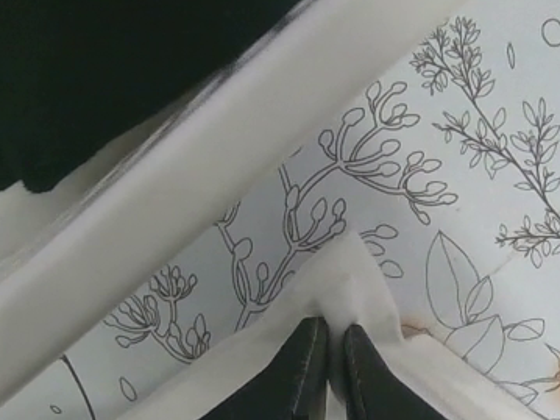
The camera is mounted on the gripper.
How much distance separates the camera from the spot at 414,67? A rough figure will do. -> approximately 15 cm
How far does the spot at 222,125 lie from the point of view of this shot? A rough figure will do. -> approximately 6 cm
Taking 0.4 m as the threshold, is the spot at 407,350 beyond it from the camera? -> no
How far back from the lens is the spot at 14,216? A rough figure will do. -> approximately 15 cm
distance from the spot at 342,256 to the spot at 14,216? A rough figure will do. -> approximately 8 cm
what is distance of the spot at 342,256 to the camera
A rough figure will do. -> approximately 15 cm
